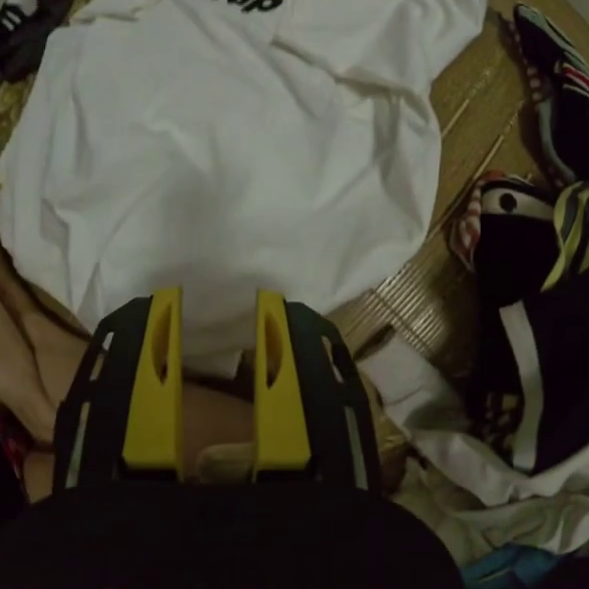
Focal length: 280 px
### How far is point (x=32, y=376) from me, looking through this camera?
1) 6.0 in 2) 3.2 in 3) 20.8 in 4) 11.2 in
4

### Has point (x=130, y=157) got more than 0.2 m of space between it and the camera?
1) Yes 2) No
1

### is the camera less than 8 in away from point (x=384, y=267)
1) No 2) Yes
1

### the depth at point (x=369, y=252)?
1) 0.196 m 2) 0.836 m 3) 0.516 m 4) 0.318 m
4

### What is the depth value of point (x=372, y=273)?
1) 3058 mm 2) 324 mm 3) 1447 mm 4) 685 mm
2

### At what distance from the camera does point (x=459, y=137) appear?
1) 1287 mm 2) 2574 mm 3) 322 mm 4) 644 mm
3

